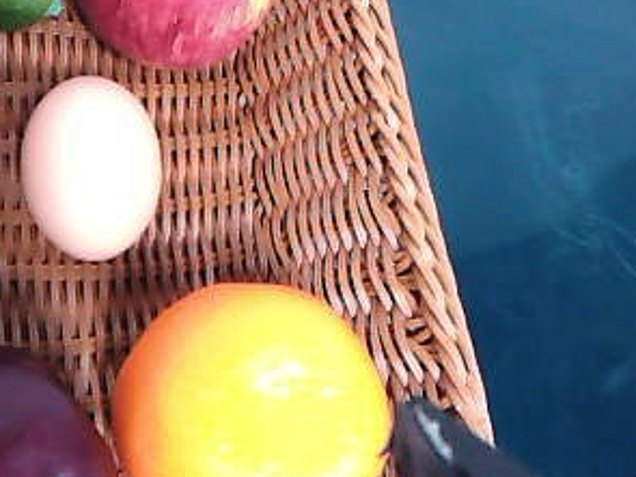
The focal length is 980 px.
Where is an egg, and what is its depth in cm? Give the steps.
Position in the image: (91, 147)
Edges: (90, 76), (90, 260)
Size in pixels = 260 − 76 = 184 px
Actual size ≈ 5.9 cm
Distance = focal length × actual size ÷ size in pixels = 980 × 5.9 ÷ 184 = 31.4 cm
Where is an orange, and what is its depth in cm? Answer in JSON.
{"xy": [249, 396], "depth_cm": 25.8}
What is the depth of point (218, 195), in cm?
34.5
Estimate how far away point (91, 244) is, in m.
0.29
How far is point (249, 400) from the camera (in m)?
0.26
